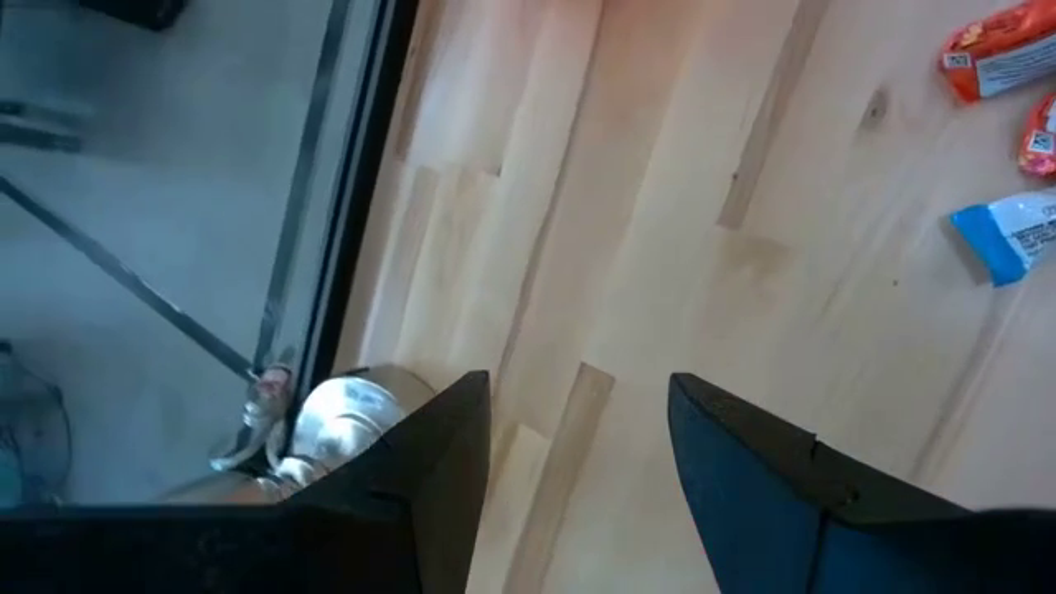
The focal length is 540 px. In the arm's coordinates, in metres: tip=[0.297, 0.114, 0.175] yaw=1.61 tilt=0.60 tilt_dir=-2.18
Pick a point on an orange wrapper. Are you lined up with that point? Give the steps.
Orange wrapper: pixel (999, 55)
Going straight down, the gripper lands at: (725, 338)
Error right in the picture: about 0.100 m
Error up in the picture: about 0.111 m
Picture right, in the arm's axes = (cos(yaw), sin(yaw)) = (cos(1.61), sin(1.61)) = (-0.039, 0.999)
Picture up, in the arm's axes = (-sin(yaw), cos(yaw)) = (-0.999, -0.039)
Move = error right * picture right + error up * picture up = 0.100 * (-0.039, 0.999) + 0.111 * (-0.999, -0.039) = (-0.115, 0.096) m
Goal = tip + move = (0.297, 0.114) + (-0.115, 0.096) = (0.182, 0.210) m
Distance to move = sqrt((-0.115)^2 + 0.096^2) = 0.150 m
Lined up (within 0.02 m)? 0.150 >= 0.02, so no
